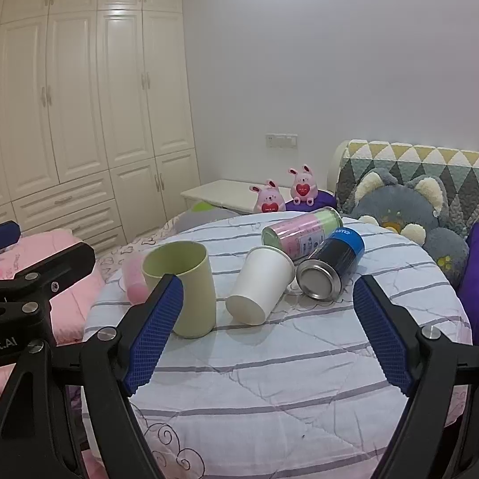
What's the range from the camera to the pale green cup at (184, 259)? Roughly is fine. around 32 centimeters
How wide is the white paper cup at (263, 279), so I know how far to open the claw? Roughly is fine. around 6 centimeters
Can you tell how far the blue can at (324, 273) is from the camera? Roughly is fine. around 32 centimeters
